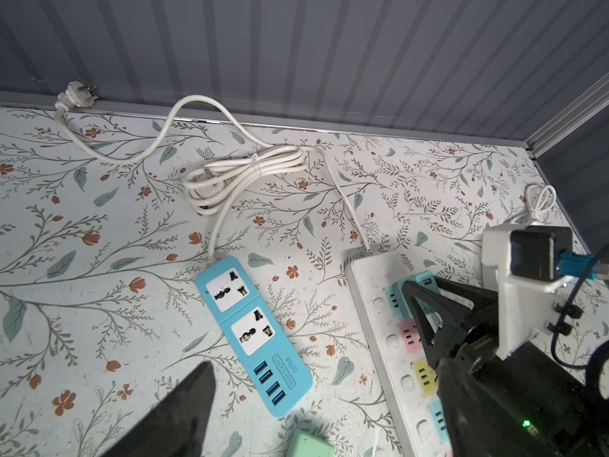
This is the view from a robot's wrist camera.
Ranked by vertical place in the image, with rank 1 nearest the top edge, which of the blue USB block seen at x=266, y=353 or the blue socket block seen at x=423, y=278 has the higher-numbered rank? the blue USB block
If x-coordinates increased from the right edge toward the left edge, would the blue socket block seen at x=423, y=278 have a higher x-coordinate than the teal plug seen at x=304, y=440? no
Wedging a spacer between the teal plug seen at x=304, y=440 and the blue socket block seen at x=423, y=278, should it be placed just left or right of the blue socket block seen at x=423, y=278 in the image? left
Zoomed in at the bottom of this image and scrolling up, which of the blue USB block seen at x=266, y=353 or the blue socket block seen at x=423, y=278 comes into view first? the blue USB block
